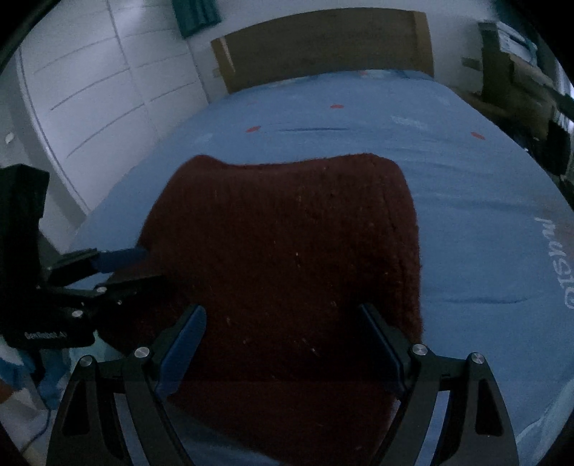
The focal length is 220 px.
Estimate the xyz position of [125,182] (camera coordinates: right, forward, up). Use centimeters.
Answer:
(-50.5, 56.0, 19.8)

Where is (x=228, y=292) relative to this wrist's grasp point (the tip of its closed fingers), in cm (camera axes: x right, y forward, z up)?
(-3.5, 0.3, 0.6)

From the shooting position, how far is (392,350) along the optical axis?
7.1cm

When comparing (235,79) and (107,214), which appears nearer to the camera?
(107,214)

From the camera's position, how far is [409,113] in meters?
0.423

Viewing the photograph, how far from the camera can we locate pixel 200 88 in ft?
4.805

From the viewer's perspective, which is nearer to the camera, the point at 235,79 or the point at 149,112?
the point at 149,112

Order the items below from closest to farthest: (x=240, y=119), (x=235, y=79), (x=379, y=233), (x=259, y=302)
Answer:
(x=379, y=233), (x=259, y=302), (x=240, y=119), (x=235, y=79)

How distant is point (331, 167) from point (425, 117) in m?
0.481

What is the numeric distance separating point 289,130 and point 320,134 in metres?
0.081

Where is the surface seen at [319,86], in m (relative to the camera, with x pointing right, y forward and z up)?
(0.162, 0.793, 0.699)

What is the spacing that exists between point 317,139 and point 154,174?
16.34 inches

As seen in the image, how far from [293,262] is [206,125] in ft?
2.581

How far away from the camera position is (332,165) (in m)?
0.150

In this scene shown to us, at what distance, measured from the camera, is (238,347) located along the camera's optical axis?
126mm

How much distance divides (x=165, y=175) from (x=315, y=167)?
43.2 centimetres

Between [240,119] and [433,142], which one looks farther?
[240,119]

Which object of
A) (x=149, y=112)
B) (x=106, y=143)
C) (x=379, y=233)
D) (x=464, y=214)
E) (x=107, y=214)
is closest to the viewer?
(x=379, y=233)

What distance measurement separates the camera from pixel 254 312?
0.130 meters

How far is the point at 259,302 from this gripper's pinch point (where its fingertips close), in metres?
0.016

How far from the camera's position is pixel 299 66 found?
1.151m

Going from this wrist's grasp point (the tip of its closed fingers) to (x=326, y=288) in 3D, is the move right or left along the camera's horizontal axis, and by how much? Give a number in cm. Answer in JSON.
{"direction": "right", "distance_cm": 2.4}

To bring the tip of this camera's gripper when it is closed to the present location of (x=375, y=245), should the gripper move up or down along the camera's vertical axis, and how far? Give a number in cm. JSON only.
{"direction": "up", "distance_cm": 3.5}

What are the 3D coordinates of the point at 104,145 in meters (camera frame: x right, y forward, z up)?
(-0.959, 0.807, 0.531)

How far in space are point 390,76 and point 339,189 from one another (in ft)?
4.232

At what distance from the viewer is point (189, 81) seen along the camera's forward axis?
51.93 inches

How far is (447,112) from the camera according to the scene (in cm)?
41.1
